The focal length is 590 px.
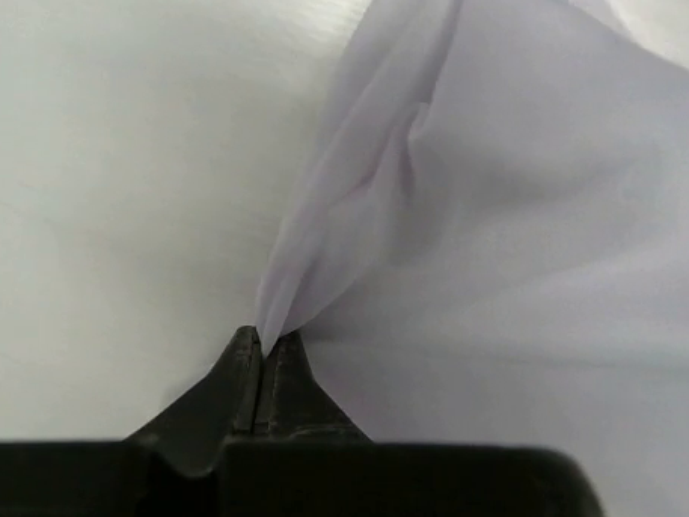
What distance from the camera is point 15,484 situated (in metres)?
0.032

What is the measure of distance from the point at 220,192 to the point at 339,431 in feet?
0.370

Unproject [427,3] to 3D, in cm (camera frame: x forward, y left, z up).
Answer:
(15.6, -2.1, 6.5)

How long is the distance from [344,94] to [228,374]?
0.091 m

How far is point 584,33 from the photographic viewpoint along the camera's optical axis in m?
0.156

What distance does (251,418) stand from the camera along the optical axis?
88 millimetres

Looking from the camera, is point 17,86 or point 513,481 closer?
point 513,481

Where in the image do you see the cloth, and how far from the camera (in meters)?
[529, 181], 0.164 meters

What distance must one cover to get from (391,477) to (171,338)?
0.173 metres

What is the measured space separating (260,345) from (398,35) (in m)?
0.091

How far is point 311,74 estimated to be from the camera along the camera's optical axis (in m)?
0.168

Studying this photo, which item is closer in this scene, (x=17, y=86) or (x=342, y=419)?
(x=342, y=419)

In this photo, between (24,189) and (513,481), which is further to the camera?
(24,189)

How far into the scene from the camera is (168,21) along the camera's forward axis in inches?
6.57

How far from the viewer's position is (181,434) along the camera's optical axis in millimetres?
80

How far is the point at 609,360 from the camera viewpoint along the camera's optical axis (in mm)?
180

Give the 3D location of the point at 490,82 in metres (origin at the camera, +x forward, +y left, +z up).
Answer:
(0.159, -0.038, 0.046)

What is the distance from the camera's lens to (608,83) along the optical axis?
15.8cm
